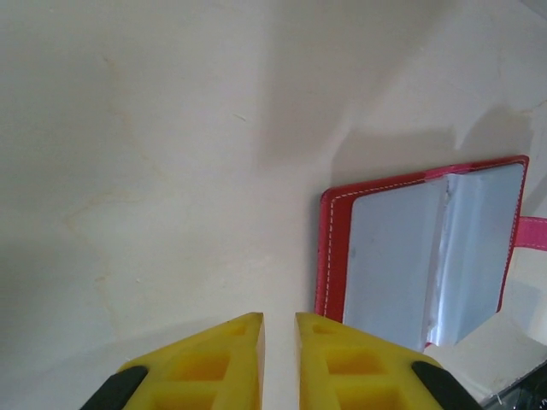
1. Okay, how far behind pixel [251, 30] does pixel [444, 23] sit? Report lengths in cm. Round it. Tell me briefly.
Looks like 4 centimetres.
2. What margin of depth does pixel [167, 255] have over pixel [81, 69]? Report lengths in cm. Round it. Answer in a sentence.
Pixel [167, 255] sits 2 centimetres further back.
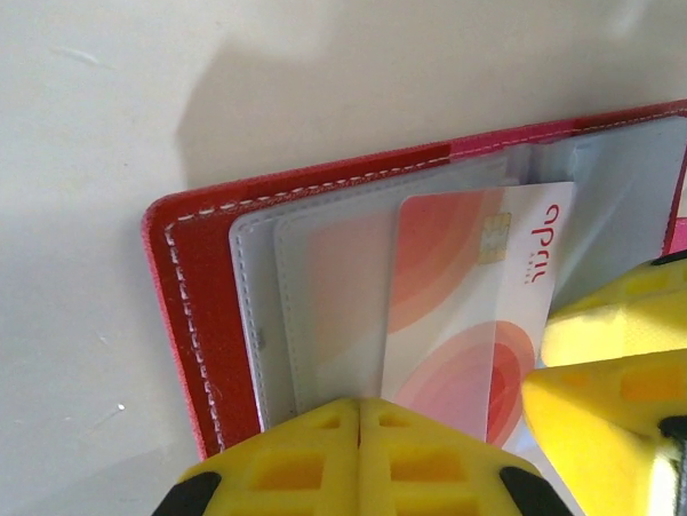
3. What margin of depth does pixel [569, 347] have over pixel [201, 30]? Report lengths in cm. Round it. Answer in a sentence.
Pixel [569, 347] sits 6 centimetres further back.
